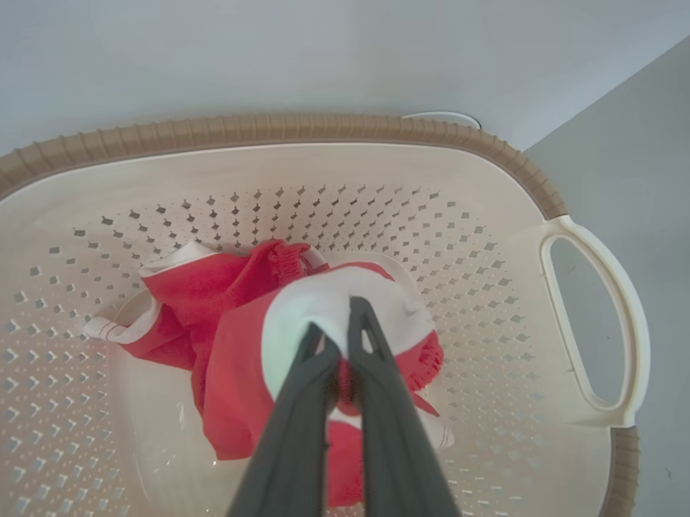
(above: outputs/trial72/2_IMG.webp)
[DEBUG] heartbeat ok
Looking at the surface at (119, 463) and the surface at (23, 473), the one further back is the surface at (119, 463).
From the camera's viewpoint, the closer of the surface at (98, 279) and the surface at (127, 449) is the surface at (98, 279).
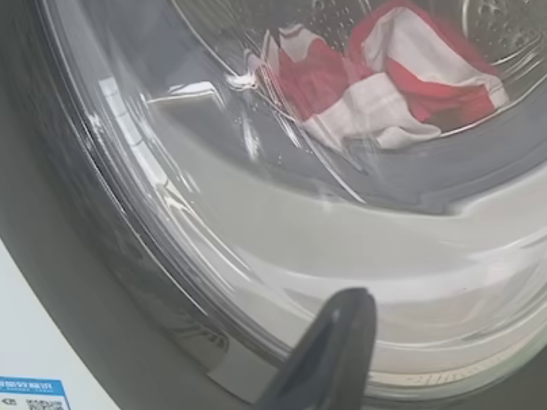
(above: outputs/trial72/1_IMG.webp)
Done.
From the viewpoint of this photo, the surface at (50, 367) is 58 cm away.
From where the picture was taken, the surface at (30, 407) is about 61 cm away.
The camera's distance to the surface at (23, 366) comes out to 58 cm.
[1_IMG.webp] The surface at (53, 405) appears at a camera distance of 61 cm.
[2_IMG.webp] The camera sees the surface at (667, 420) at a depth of 39 cm.
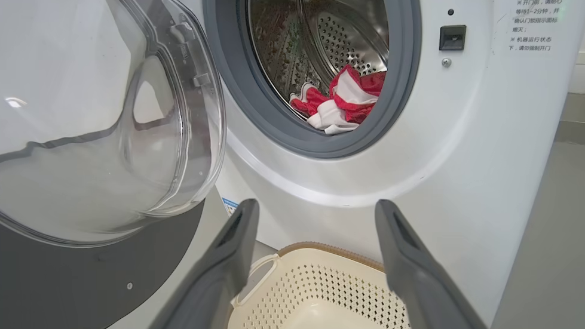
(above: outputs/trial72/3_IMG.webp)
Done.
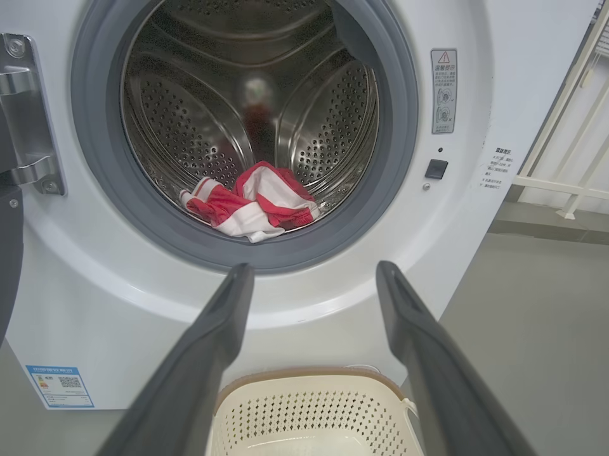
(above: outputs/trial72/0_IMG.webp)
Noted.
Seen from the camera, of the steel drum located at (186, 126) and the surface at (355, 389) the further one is the steel drum located at (186, 126).
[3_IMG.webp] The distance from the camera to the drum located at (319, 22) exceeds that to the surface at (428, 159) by 32 cm.
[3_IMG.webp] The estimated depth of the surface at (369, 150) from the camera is 39 cm.
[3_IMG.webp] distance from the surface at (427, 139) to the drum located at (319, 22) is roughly 45 cm
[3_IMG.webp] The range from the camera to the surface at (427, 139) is 33 cm.
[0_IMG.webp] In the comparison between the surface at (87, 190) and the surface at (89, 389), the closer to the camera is the surface at (87, 190).
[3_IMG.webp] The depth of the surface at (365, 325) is 51 cm.
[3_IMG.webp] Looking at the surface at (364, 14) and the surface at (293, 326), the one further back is the surface at (364, 14).
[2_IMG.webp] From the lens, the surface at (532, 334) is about 20 cm away.
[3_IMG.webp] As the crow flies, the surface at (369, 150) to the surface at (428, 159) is 8 cm.
